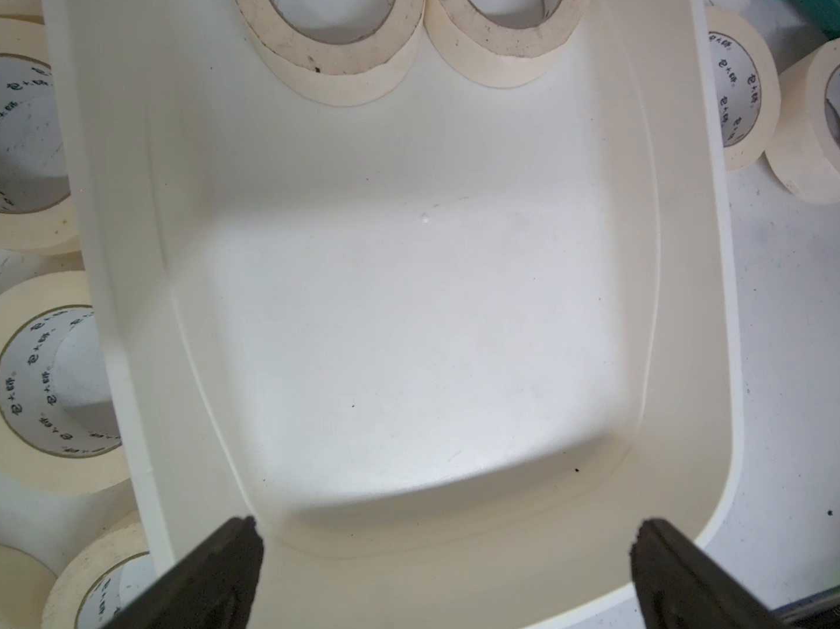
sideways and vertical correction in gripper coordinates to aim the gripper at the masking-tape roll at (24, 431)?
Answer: 23.5 centimetres left, then 6.3 centimetres down
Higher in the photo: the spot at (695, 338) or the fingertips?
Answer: the spot at (695, 338)
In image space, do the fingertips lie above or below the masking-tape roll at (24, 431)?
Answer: below
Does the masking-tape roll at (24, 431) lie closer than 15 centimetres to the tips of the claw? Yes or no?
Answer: no
